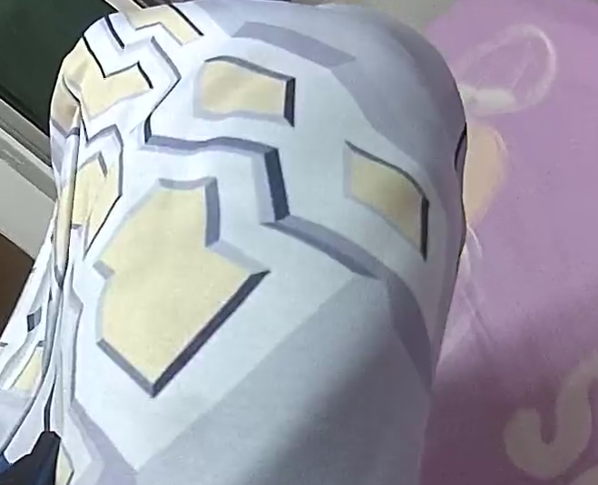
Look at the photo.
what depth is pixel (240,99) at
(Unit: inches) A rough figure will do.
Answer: about 5 in
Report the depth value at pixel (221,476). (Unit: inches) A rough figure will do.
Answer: about 3 in
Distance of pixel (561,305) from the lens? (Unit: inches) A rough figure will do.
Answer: about 10 in
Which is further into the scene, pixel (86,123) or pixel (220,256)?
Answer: pixel (86,123)
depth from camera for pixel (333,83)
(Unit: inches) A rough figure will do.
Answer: about 5 in
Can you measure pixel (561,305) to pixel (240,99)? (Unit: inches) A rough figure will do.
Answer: about 8 in
